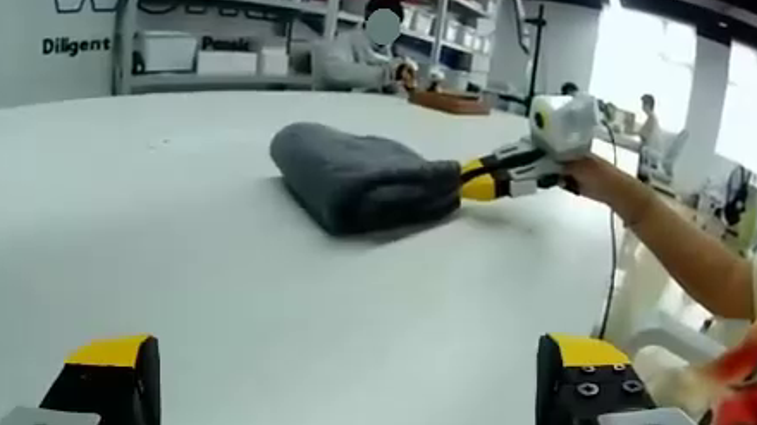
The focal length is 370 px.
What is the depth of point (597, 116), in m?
0.34
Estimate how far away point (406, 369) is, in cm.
18.9
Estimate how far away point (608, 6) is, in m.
4.11
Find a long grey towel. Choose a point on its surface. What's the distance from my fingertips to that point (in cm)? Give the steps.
Where the fingertips would meet: at (338, 320), depth ~ 12.4 cm
Long grey towel: at (356, 181), depth ~ 32.3 cm
Ahead = object depth - fingertip depth = 32.3 - 12.4 = 19.9 cm
Right of the fingertips ~ 1.3 cm
Down from the fingertips ~ -4.9 cm
Total distance = sqrt(ahead**2 + right**2 + down**2) = sqrt(19.9**2 + 1.3**2 + (-4.9)**2) = 20.5 cm
